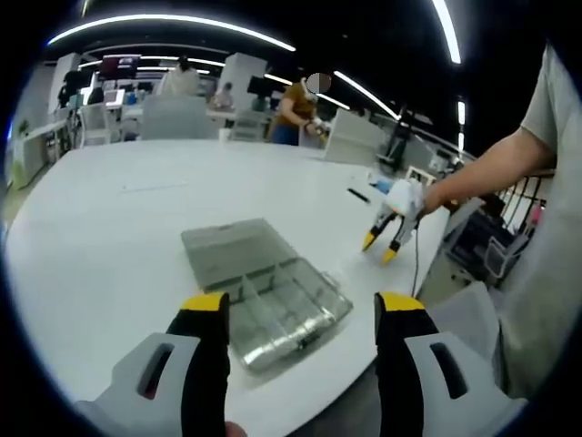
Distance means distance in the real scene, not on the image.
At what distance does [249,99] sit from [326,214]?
176.77 inches

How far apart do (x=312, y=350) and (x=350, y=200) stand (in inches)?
23.32

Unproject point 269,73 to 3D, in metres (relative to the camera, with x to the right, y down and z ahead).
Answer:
(-0.758, -3.464, 3.911)

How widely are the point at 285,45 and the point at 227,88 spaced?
1.788m

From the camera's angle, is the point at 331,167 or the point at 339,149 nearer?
the point at 331,167

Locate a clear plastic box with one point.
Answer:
[264, 296]

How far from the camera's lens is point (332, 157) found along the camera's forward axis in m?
1.258

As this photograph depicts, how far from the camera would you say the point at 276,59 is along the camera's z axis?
12.207ft

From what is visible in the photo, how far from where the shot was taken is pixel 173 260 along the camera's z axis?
0.260 metres

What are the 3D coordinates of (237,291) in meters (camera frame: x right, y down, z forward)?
(-0.084, 0.109, 0.237)

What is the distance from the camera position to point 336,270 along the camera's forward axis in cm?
36.2

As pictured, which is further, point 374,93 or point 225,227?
point 374,93

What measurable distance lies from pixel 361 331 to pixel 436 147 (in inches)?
209.64

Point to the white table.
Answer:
(109, 228)

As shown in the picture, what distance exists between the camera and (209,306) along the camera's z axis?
8.1 cm

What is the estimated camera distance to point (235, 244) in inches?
12.29

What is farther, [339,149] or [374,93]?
[374,93]

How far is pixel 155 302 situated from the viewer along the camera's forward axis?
0.186 m

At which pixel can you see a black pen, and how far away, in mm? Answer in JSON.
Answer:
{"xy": [356, 195], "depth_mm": 789}

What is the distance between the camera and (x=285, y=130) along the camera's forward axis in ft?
4.955
